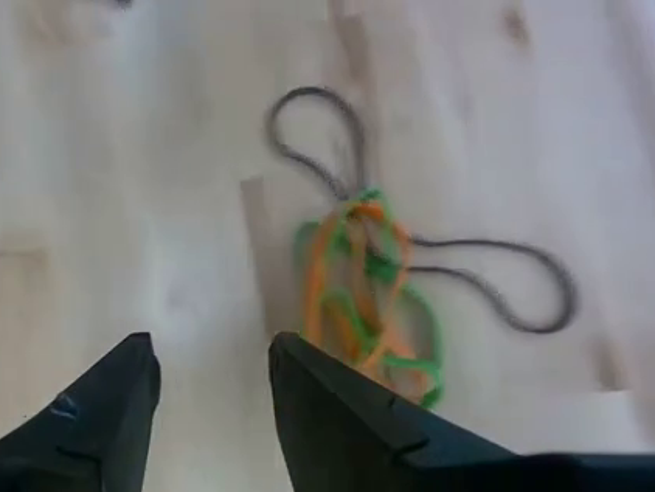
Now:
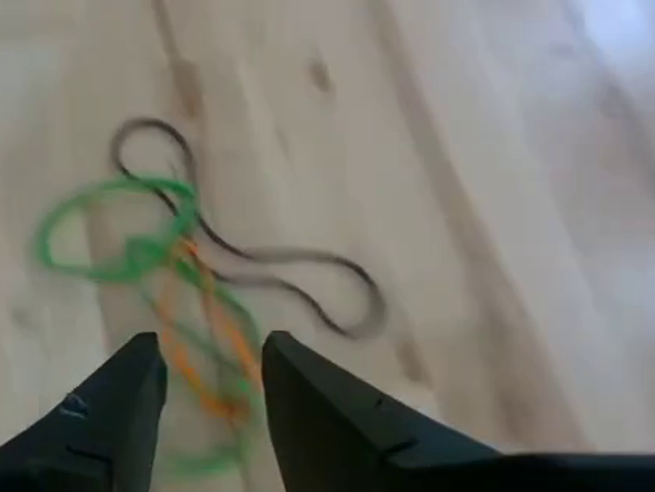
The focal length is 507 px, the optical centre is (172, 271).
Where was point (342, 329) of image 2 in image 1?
[524, 325]
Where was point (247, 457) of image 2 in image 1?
hidden
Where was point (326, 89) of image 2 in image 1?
[521, 38]
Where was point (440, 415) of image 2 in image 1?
[638, 424]
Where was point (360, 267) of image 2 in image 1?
[551, 256]
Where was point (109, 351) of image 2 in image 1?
[268, 339]
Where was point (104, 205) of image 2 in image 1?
[261, 184]
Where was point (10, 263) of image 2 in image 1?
[164, 245]
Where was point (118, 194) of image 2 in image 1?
[275, 171]
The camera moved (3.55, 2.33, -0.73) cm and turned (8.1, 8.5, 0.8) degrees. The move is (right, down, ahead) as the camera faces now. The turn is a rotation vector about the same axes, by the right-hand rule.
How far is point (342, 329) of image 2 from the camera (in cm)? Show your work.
Match in image 1: (524, 325)
Lens distortion: small
Without the rotation = (524, 325) rotated by (-8.1, -8.5, -0.8) degrees = (430, 387)
Shift in x = 430 - 342 = 88 px
Pixels from centre = 430 - 172 = 258 px
Depth = (focal length * move right - pixels from centre * move ahead) / shift = (507 * 3.55 - 258 * (-0.73)) / 88 = (1799.85 - (-188.34)) / 88 = 1988.19 / 88 = 22.6 cm
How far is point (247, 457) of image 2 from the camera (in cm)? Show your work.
Match in image 1: hidden, so can't triangulate
Estimated depth ≈ 20.3 cm
